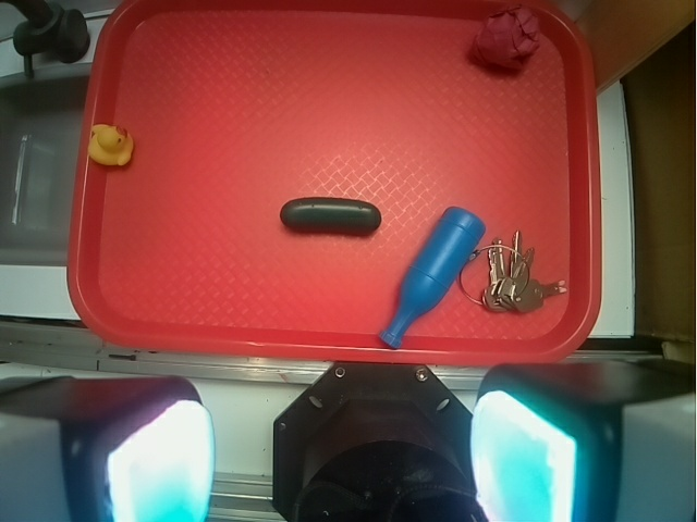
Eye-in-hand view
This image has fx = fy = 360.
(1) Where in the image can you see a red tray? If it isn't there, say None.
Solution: <327, 65>
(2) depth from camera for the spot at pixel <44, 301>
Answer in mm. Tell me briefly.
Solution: 305 millimetres from the camera.
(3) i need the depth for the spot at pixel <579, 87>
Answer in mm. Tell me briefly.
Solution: The depth is 275 millimetres.
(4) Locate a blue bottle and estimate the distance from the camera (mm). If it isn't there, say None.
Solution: <431, 275>, 249 millimetres
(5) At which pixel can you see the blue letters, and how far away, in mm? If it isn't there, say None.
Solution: None
